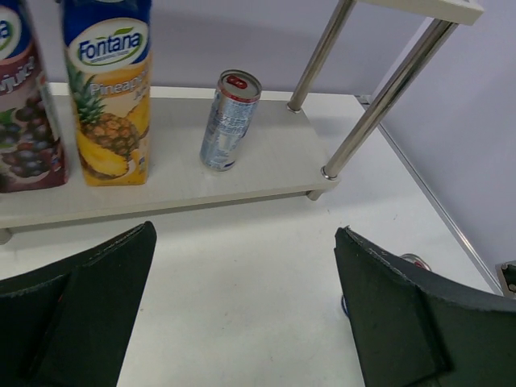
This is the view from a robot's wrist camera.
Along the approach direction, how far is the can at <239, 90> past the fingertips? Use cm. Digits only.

24.0

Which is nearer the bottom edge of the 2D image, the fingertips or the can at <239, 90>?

The fingertips.

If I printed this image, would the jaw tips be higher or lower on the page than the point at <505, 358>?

Higher.

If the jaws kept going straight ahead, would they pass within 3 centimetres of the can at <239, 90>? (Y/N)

N.

